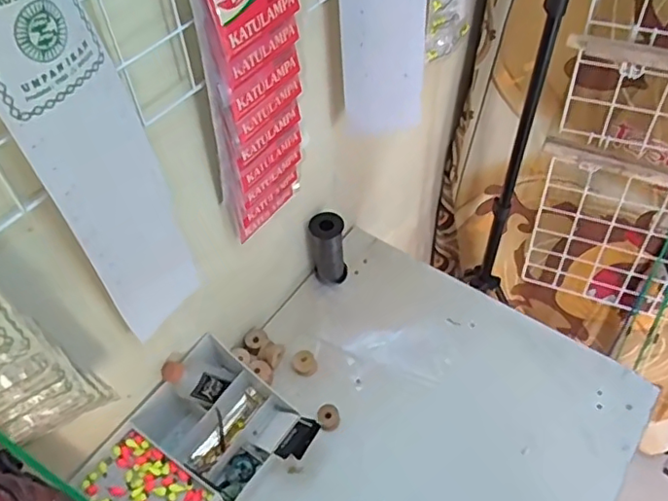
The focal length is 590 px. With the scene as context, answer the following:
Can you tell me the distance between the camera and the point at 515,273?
131.7 cm

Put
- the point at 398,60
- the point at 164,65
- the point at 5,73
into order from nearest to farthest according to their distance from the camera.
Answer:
1. the point at 5,73
2. the point at 164,65
3. the point at 398,60

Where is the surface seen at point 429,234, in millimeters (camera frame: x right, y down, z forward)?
(215, -35, 1332)

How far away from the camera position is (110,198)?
1.563ft

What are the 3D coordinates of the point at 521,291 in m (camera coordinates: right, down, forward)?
(0.422, 0.092, 1.331)

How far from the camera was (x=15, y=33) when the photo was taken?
348 mm

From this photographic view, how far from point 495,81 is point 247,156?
22.87 inches

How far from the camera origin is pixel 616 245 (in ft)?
3.427

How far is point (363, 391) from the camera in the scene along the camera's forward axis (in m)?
0.786

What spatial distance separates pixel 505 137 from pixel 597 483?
1.968ft

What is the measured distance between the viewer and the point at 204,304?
717mm

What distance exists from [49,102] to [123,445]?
1.415 ft

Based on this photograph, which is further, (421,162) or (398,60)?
(421,162)

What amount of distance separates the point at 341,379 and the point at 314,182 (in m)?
0.272

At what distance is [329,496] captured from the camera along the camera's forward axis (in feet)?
2.355

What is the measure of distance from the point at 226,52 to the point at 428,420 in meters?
0.520

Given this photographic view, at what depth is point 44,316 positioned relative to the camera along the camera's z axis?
502 millimetres

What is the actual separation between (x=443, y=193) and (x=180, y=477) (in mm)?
833

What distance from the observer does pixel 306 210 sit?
2.702ft

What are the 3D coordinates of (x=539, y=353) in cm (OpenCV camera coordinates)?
(27.9, 14.0, 80.5)

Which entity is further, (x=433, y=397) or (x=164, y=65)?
(x=433, y=397)

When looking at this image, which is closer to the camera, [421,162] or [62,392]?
[62,392]

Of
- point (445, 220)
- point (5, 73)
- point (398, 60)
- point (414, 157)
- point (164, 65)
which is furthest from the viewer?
point (445, 220)
